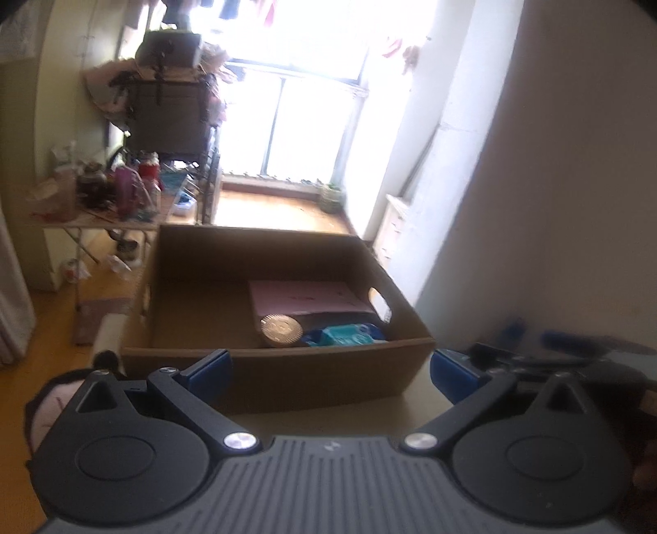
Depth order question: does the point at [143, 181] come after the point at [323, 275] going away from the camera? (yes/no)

yes

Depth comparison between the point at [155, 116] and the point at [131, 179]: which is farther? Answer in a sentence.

Given the point at [155, 116] and the point at [131, 179], the farther one from the lens is the point at [155, 116].

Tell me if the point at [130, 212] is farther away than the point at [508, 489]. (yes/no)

yes

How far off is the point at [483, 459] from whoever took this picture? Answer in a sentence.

The picture puts the point at [483, 459] at a depth of 49 millimeters.

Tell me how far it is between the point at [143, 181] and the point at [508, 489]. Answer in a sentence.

The distance separating the point at [143, 181] and the point at [508, 489] is roughly 1046 millimeters.

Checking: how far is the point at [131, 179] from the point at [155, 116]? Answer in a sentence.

The 3D distance between the point at [131, 179] and the point at [155, 116] comes to 663 millimeters.

